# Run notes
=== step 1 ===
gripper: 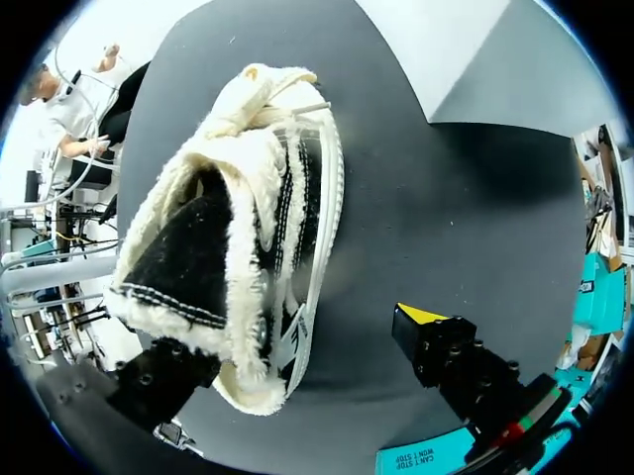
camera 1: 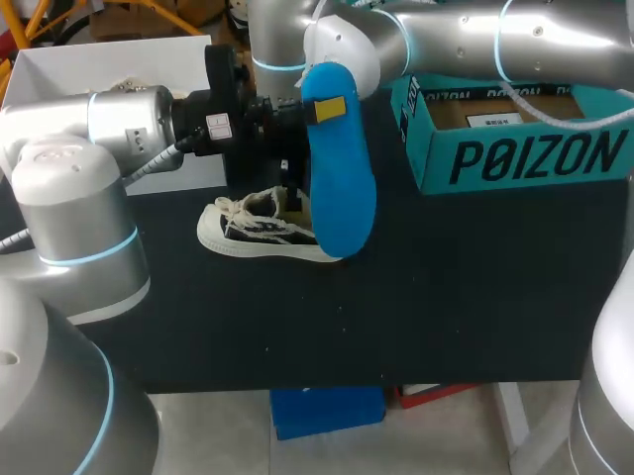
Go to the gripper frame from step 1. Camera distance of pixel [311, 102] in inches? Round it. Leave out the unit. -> 4
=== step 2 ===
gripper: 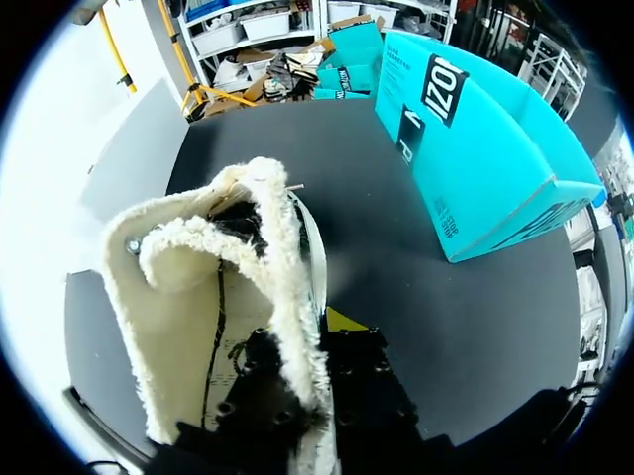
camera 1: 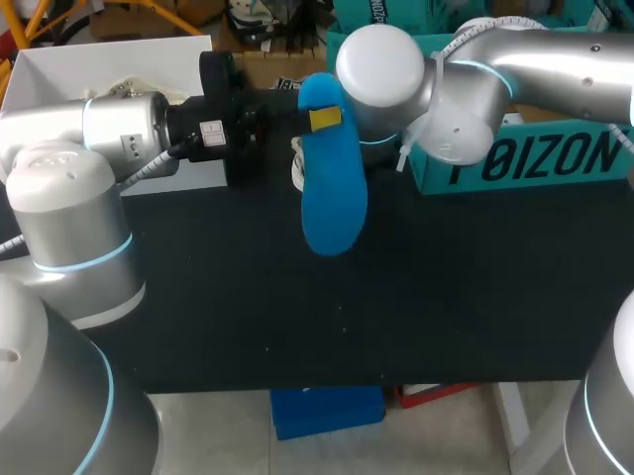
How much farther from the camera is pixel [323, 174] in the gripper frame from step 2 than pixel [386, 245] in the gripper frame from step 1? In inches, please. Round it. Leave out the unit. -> 4
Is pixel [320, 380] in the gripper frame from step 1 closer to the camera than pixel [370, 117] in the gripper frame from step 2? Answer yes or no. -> Yes.
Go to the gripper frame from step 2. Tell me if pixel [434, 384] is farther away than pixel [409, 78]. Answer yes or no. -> No.
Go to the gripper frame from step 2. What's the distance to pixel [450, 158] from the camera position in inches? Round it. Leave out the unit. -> 6
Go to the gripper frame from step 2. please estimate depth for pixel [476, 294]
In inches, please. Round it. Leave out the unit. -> 7
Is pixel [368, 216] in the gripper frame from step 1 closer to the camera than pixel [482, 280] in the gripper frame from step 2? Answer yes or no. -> Yes.
